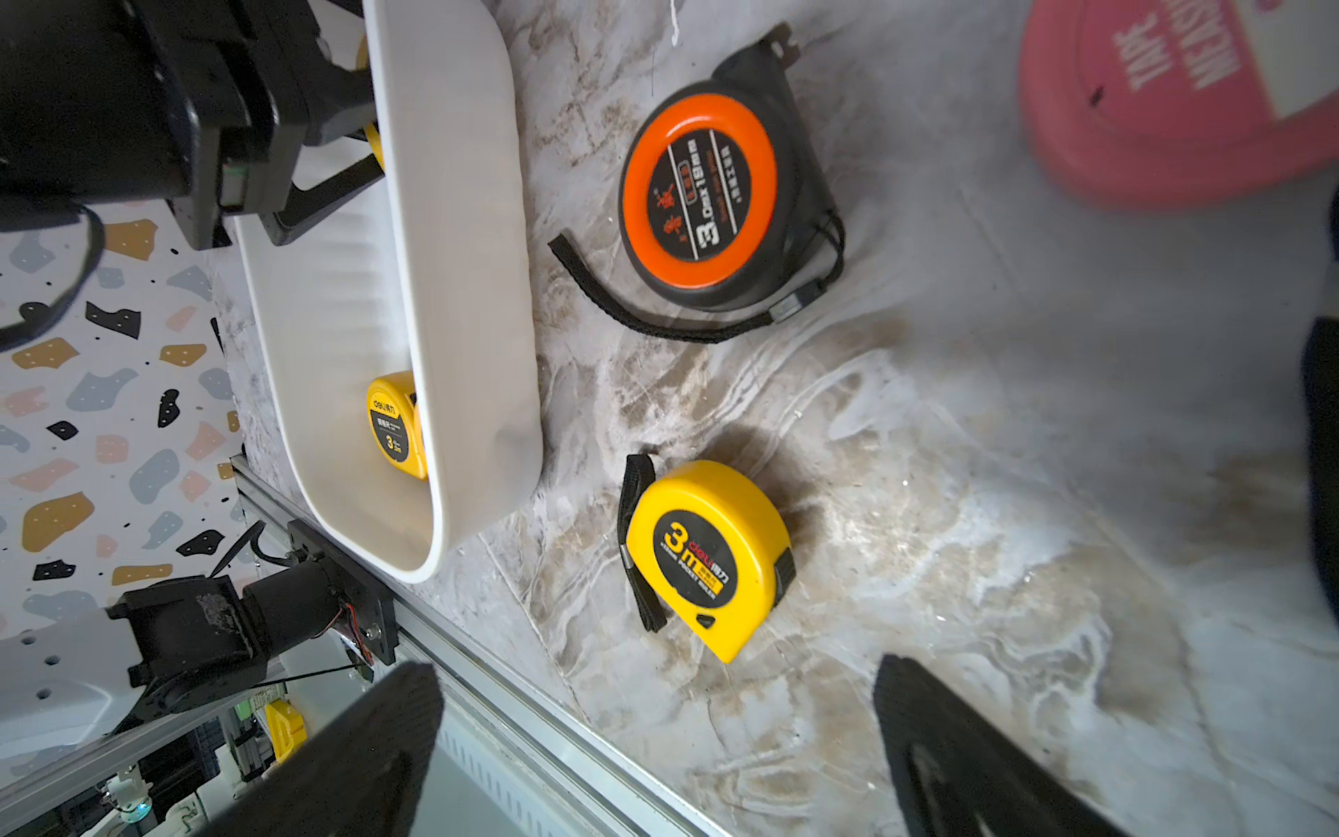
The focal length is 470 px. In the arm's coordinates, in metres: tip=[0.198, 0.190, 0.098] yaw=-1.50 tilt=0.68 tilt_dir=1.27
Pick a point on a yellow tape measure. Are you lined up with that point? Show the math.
Yellow tape measure: at (706, 552)
Going straight down, the gripper lands at: (811, 525)
Gap right in the picture ≈ -0.025 m
Gap up in the picture ≈ -0.006 m
Picture right, in the arm's axes = (cos(yaw), sin(yaw)) = (cos(-1.50), sin(-1.50)) = (0.071, -0.997)
Picture up, in the arm's axes = (-sin(yaw), cos(yaw)) = (0.997, 0.071)
Move = gap right × picture right + gap up × picture up = -0.025 × (0.071, -0.997) + (-0.006) × (0.997, 0.071) = (-0.008, 0.024) m
New position = tip + move = (0.198, 0.190) + (-0.008, 0.024) = (0.190, 0.214) m
Distance to move = √((-0.008)² + 0.024²) = 0.025 m
Lined up (within 0.02 m)? 0.025 ≥ 0.02, so no
